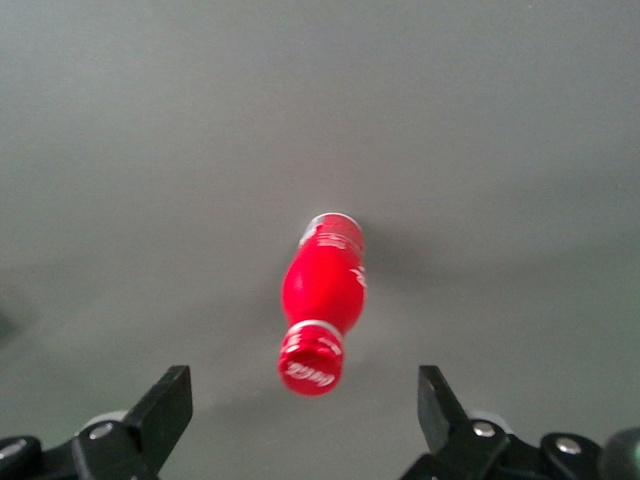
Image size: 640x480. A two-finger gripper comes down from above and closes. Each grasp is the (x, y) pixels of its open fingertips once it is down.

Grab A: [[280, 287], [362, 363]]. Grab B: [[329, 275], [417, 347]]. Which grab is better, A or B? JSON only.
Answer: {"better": "A", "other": "slips"}

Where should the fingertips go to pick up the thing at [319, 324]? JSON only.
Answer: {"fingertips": [[266, 308], [368, 322]]}

